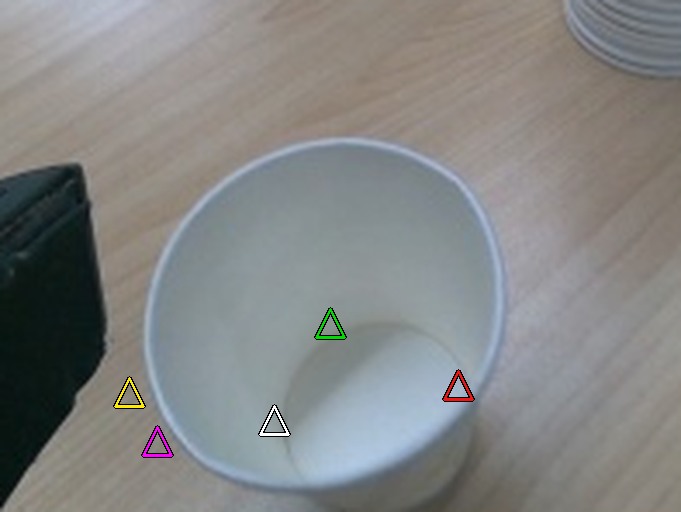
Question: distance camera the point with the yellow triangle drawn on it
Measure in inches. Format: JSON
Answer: {"estimate_in": 9.2}

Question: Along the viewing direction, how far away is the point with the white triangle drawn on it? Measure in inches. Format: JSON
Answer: {"estimate_in": 8.4}

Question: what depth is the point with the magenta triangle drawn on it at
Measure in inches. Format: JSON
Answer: {"estimate_in": 8.8}

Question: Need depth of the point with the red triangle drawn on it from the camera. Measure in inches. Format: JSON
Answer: {"estimate_in": 8.4}

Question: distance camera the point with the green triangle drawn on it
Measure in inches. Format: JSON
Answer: {"estimate_in": 8.8}

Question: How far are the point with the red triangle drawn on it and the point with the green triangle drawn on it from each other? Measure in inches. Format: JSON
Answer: {"estimate_in": 1.6}

